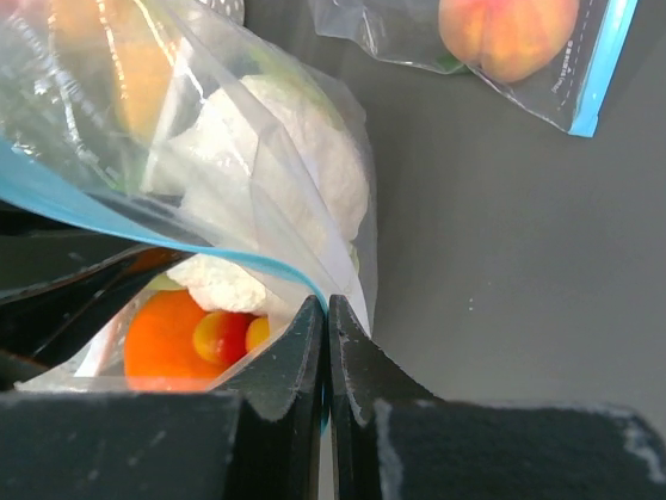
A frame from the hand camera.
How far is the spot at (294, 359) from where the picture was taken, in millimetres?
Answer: Along the camera's viewing axis, the spot at (294, 359) is 96 mm out.
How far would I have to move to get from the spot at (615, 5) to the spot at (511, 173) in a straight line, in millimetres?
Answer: Measured point to point, the spot at (615, 5) and the spot at (511, 173) are 102 mm apart.
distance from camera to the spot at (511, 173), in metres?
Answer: The distance between the lens and the spot at (511, 173) is 0.285 m.
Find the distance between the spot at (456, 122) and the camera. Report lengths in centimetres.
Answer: The distance between the lens and the spot at (456, 122) is 29.4 cm.
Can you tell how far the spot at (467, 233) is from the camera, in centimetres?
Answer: From where the picture was taken, the spot at (467, 233) is about 29.0 cm away.
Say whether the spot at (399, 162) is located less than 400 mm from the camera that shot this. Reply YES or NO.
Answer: YES
